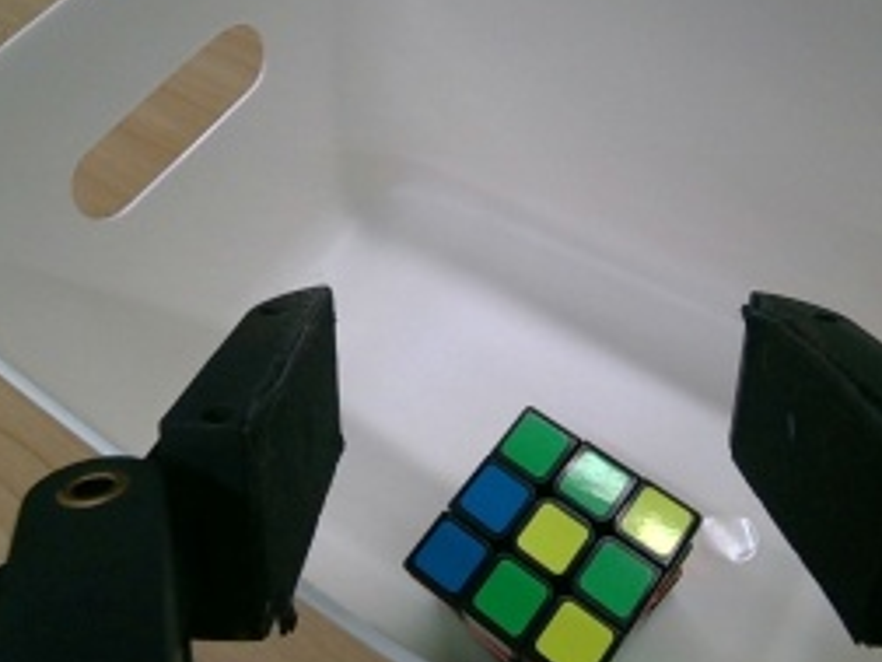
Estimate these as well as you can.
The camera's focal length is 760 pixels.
Operator: Width of the small colour-tiled puzzle cube greater than 4 centimeters? Answer yes or no.
Robot: yes
Operator: Which is farther away in this picture, the small colour-tiled puzzle cube or the white bin?
Robot: the white bin
Operator: Distance from the small colour-tiled puzzle cube near 554,544 to the white bin near 614,113? No need to be exact.
Robot: about 14 centimeters
